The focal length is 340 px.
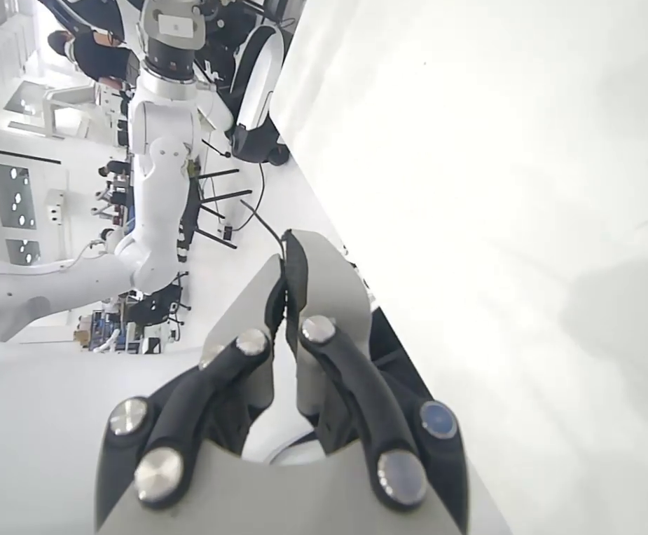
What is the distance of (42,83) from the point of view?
14.666 feet

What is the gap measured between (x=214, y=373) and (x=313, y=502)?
1.34 inches

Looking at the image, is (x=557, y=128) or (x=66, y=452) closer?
(x=557, y=128)

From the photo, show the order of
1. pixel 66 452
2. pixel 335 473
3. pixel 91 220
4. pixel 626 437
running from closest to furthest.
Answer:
1. pixel 335 473
2. pixel 626 437
3. pixel 66 452
4. pixel 91 220

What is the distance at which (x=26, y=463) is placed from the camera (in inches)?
10.63

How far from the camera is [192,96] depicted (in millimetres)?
413

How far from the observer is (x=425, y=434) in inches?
2.70

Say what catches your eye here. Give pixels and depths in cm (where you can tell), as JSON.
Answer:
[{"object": "tie", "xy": [262, 218]}, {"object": "table", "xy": [540, 114], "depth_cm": 22.8}]

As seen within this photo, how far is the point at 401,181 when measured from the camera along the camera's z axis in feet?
1.065

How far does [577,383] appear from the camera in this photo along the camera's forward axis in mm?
205

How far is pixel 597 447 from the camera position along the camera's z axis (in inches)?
7.73

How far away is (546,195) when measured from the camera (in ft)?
0.733

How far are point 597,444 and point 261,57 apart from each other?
6.094 feet

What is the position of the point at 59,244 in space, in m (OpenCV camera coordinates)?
(-4.429, -0.394, 4.793)

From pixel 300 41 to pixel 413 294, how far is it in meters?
0.464

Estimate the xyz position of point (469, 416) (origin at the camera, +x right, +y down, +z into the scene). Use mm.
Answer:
(110, 113, 255)

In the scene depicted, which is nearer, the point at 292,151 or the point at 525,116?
the point at 525,116

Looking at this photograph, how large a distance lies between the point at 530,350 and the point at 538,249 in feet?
0.220
